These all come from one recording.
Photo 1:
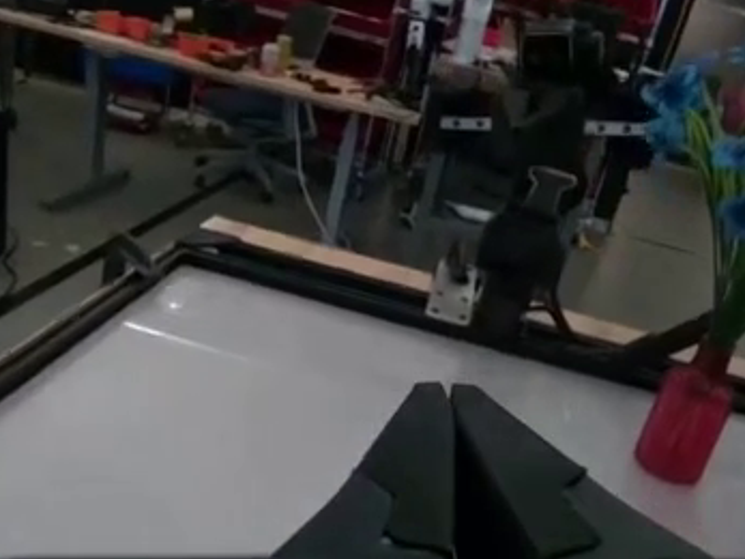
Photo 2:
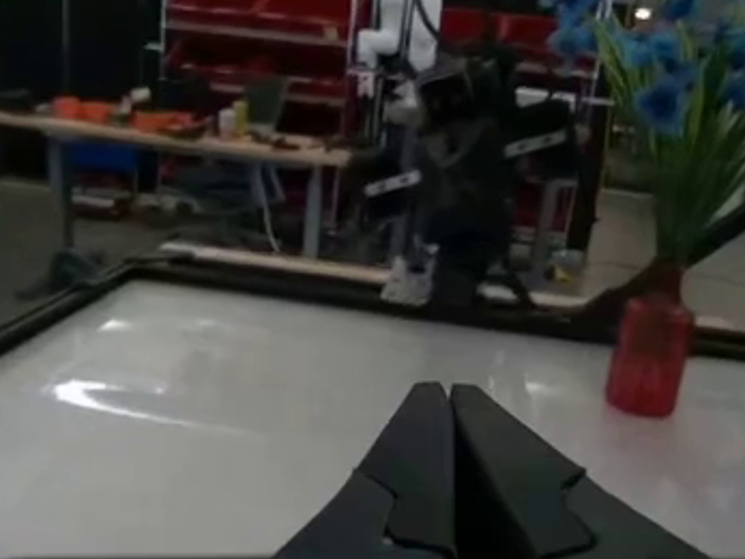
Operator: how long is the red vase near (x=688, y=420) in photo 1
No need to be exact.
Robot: about 13 cm
